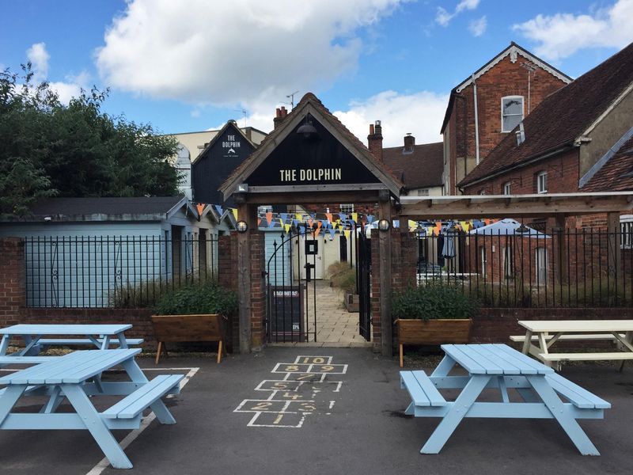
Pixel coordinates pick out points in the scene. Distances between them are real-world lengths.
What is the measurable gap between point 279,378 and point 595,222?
927cm

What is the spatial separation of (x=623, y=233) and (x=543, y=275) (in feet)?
23.7

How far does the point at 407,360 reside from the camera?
8086mm

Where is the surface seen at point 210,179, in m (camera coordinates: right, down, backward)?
(-6.21, -3.39, -30.77)

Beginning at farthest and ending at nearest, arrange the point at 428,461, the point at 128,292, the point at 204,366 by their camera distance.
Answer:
the point at 128,292
the point at 204,366
the point at 428,461

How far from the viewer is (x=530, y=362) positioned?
486 cm

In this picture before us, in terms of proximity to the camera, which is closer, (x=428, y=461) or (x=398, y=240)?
(x=428, y=461)

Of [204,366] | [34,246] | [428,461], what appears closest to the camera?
[428,461]

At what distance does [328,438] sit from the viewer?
5004 millimetres

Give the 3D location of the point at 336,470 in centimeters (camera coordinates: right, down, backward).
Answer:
(16, 190, -430)

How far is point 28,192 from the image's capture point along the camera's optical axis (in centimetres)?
1317

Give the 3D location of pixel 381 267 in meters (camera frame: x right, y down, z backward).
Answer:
(1.03, 0.47, -8.30)

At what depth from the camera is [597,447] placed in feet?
15.5

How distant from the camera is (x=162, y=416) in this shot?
5332 mm

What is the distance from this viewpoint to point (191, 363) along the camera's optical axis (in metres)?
8.09

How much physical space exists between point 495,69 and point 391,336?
65.9 ft

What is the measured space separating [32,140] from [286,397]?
40.0 feet

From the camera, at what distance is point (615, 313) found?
838cm

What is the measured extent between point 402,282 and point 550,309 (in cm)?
239

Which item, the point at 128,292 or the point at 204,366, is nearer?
the point at 204,366

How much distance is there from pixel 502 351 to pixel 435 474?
6.18ft

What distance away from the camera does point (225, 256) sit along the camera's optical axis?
8867mm

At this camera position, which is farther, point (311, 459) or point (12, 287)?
point (12, 287)
